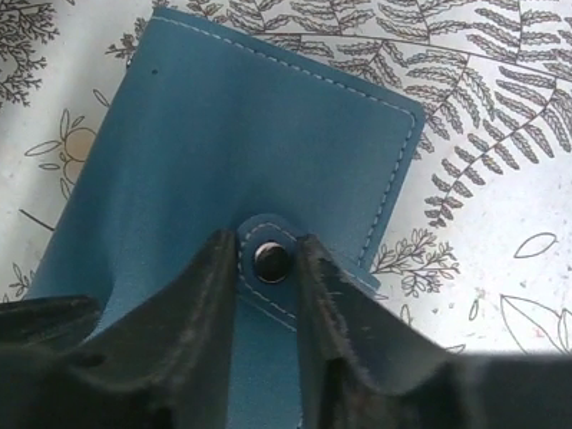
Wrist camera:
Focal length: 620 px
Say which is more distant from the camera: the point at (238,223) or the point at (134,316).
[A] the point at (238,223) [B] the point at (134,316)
A
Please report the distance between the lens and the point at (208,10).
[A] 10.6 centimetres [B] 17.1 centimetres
B
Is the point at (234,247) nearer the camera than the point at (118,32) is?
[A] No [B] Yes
B
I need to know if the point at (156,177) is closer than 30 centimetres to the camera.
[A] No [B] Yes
B
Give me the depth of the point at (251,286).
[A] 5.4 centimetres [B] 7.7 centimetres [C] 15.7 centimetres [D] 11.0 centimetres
C
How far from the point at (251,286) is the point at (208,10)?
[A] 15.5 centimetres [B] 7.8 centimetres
B
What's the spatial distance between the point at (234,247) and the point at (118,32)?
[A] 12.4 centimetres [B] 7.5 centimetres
B
